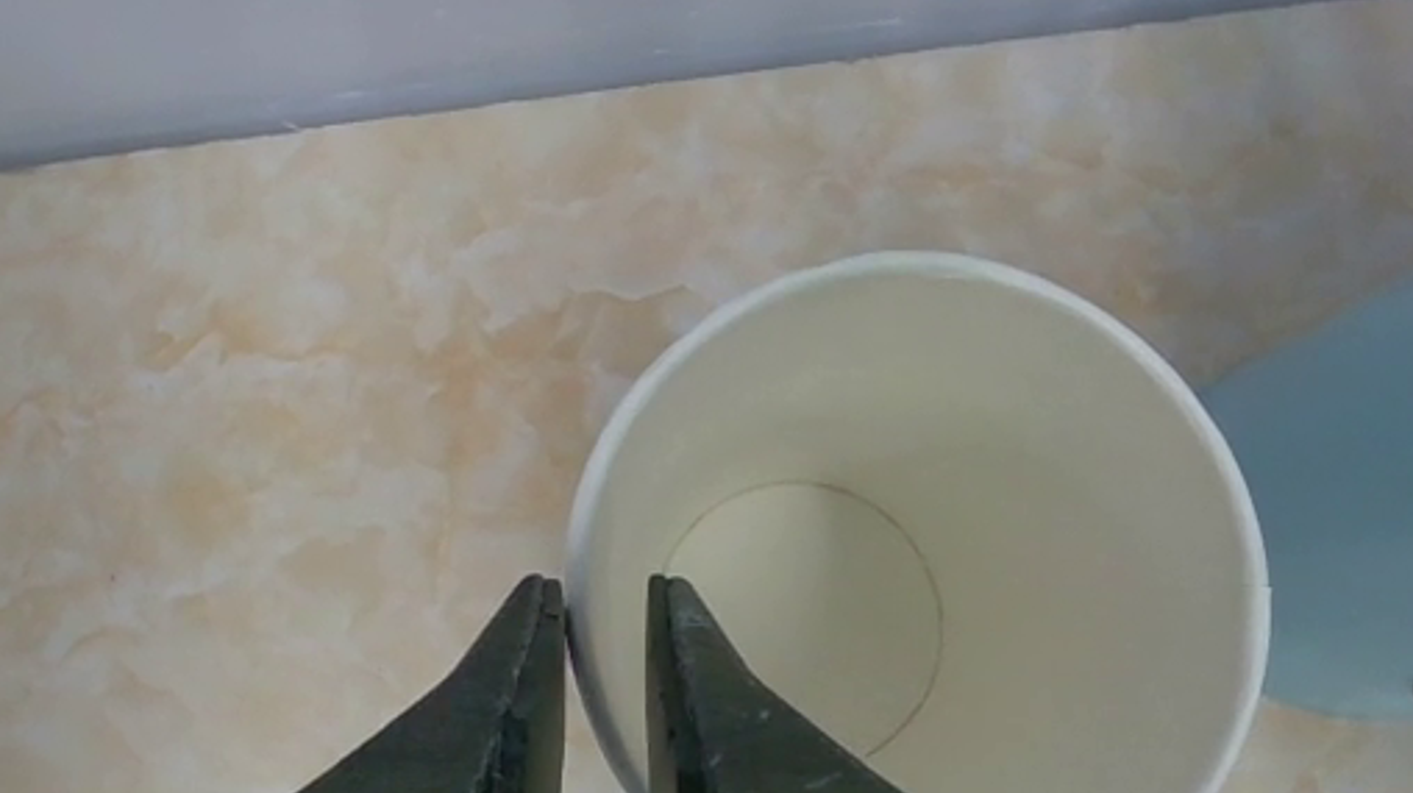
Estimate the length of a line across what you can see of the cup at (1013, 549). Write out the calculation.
Actual size ≈ 8.2 cm
Opposite edges: (574, 507), (1264, 573)
Size in the image = √((1264 - 574)² + (573 - 507)²) = 693 px
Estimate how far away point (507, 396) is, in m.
0.359
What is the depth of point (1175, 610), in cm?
15.4
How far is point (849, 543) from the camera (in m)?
0.216
